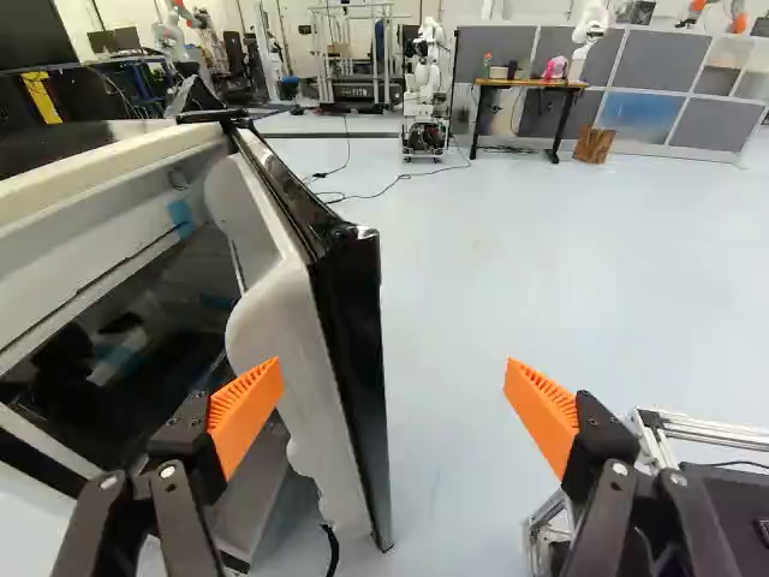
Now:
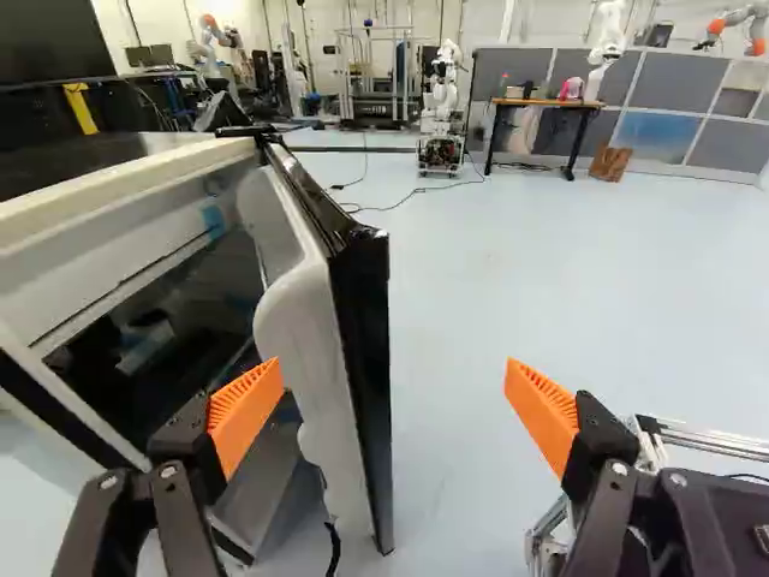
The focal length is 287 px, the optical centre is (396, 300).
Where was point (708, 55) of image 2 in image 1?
[690, 33]
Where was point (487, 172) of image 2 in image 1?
[472, 156]
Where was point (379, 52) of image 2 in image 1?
[357, 31]
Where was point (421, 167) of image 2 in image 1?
[405, 152]
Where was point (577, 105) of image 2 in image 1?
[561, 85]
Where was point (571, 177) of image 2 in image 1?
[556, 160]
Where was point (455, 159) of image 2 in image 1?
[440, 143]
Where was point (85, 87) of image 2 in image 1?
[46, 75]
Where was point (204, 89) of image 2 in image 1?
[174, 74]
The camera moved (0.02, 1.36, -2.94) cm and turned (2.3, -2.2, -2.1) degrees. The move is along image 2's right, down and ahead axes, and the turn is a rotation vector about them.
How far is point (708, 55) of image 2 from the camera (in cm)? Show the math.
Same point in image 1: (690, 33)
Lens distortion: too large to triangulate
Depth ~ 260.2 cm
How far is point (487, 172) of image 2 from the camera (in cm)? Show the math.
Same point in image 1: (472, 156)
Lens distortion: small
With the camera's turn undone = (472, 156) rotated by (-2.3, 2.2, 2.1) degrees = (487, 172)
Disparity in x = 487 - 487 = 0 px, too small to triangulate
Depth ~ 334.5 cm
